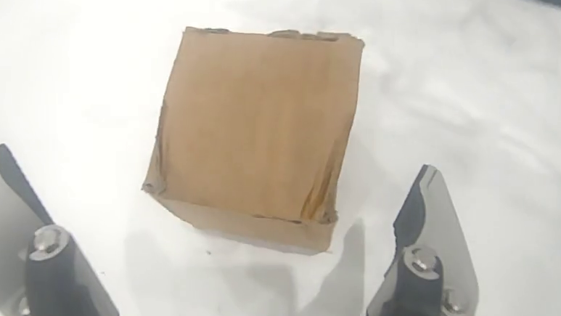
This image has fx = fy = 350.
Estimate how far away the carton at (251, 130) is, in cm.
13.6
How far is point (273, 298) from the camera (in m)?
0.19
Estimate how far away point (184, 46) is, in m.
0.15
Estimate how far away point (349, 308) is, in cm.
18.1
